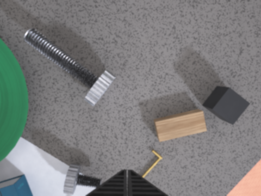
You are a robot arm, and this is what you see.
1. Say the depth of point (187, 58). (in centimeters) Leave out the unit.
27.8
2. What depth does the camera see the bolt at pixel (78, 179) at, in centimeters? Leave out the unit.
26.8
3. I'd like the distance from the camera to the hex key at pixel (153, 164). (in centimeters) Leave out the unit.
29.1
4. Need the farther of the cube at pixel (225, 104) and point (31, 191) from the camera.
point (31, 191)
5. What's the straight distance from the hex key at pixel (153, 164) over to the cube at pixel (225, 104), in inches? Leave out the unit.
5.1
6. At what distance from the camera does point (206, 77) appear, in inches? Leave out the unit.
11.1
